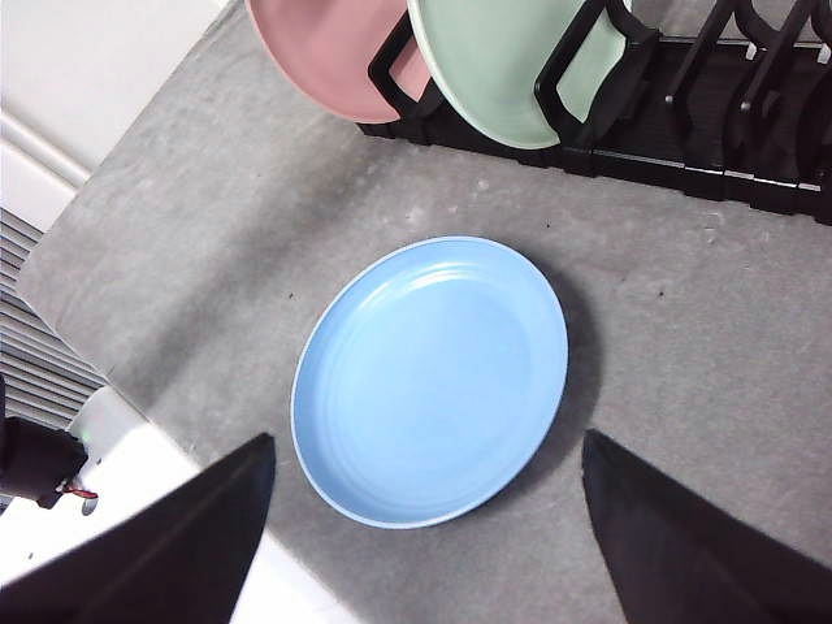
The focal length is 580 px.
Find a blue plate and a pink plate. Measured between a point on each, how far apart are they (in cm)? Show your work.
Blue plate: at (432, 376), depth: about 39.2 cm
Pink plate: at (325, 42), depth: about 49.4 cm
Offset in the image plane: about 28.4 cm
Depth offset = 49.4 - 39.2 = 10.2 cm
Distance = sqrt(offset in the image plane^2 + depth offset^2) = sqrt(28.4^2 + 10.2^2) = 30.2 cm
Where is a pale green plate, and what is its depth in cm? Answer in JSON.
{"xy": [486, 48], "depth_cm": 38.5}
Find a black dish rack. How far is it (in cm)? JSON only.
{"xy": [711, 117], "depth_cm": 37.3}
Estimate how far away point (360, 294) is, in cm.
44.1
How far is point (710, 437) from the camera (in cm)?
30.4
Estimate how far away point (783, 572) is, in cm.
7.2
